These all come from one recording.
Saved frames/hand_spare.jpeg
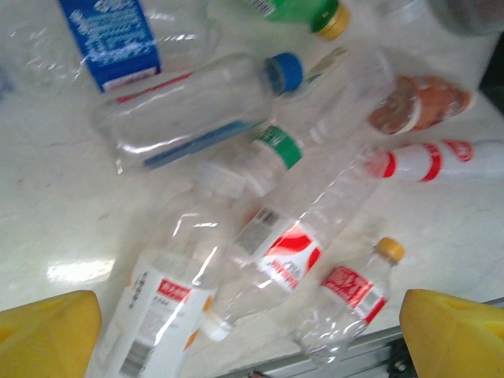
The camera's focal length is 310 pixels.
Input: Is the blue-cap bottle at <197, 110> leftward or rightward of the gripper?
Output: Left
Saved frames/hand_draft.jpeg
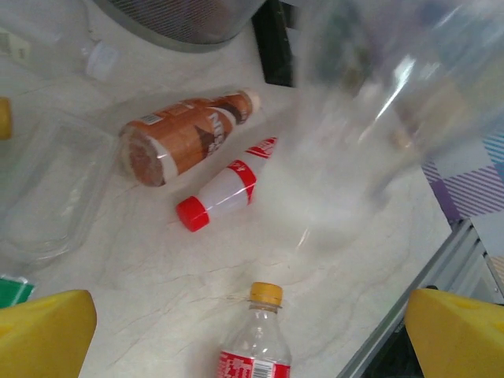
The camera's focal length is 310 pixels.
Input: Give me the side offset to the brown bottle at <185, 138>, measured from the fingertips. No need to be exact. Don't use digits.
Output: Five centimetres left
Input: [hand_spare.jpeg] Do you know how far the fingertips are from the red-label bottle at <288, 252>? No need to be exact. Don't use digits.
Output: Seventeen centimetres
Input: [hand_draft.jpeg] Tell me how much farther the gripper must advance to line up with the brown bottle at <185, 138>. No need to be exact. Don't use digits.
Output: Seventeen centimetres
